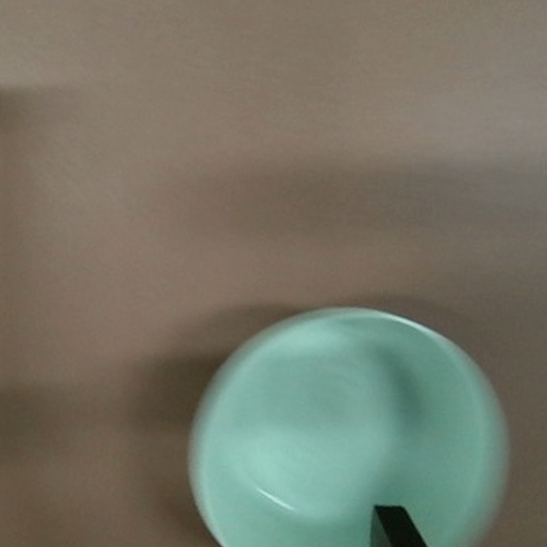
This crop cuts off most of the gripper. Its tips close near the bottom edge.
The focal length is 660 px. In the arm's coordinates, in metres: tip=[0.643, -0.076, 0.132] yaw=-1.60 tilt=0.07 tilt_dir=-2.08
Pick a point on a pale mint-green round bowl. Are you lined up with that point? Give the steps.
Pale mint-green round bowl: at (347, 411)
Going straight down, the gripper lands at: (177, 395)
Error right in the picture ≈ 0.076 m
Error up in the picture ≈ -0.010 m
Picture right, in the arm's axes = (cos(yaw), sin(yaw)) = (cos(-1.60), sin(-1.60)) = (-0.029, -1.000)
Picture up, in the arm's axes = (-sin(yaw), cos(yaw)) = (1.000, -0.029)
Move = error right · picture right + error up · picture up = 0.076 · (-0.029, -1.000) + (-0.010) · (1.000, -0.029) = (-0.012, -0.076) m
Goal = tip + move = (0.643, -0.076) + (-0.012, -0.076) = (0.631, -0.152) m
Distance to move = √((-0.012)² + (-0.076)²) = 0.077 m
Lined up (within 0.02 m)? 0.077 ≥ 0.02, so no
